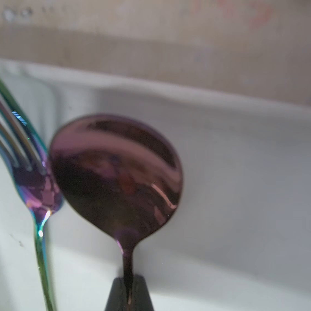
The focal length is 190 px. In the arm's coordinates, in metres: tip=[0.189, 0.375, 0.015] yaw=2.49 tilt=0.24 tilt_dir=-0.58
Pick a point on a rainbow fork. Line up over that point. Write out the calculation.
Rainbow fork: pixel (39, 189)
Where the gripper would land: (133, 276)
Gap right in the picture ≈ -0.035 m
Gap up in the picture ≈ 0.050 m
Picture right, in the arm's axes = (cos(yaw), sin(yaw)) = (cos(2.49), sin(2.49)) = (-0.795, 0.606)
Picture up, in the arm's axes = (-sin(yaw), cos(yaw)) = (-0.606, -0.795)
Move = gap right × picture right + gap up × picture up = -0.035 × (-0.795, 0.606) + 0.050 × (-0.606, -0.795) = (-0.002, -0.061) m
New position = tip + move = (0.189, 0.375) + (-0.002, -0.061) = (0.187, 0.314) m
Distance to move = √((-0.002)² + (-0.061)²) = 0.061 m
Lined up already (within 0.02 m)? 0.061 ≥ 0.02, so no
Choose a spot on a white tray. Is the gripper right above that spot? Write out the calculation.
White tray: pixel (270, 171)
Where the gripper would land: (133, 276)
Gap right in the picture ≈ 0.041 m
Gap up in the picture ≈ 0.064 m
Picture right, in the arm's axes = (cos(yaw), sin(yaw)) = (cos(2.49), sin(2.49)) = (-0.795, 0.606)
Picture up, in the arm's axes = (-sin(yaw), cos(yaw)) = (-0.606, -0.795)
Move = gap right × picture right + gap up × picture up = 0.041 × (-0.795, 0.606) + 0.064 × (-0.606, -0.795) = (-0.071, -0.026) m
New position = tip + move = (0.189, 0.375) + (-0.071, -0.026) = (0.118, 0.349) m
Distance to move = √((-0.071)² + (-0.026)²) = 0.076 m
Lined up (within 0.02 m)? 0.076 ≥ 0.02, so no
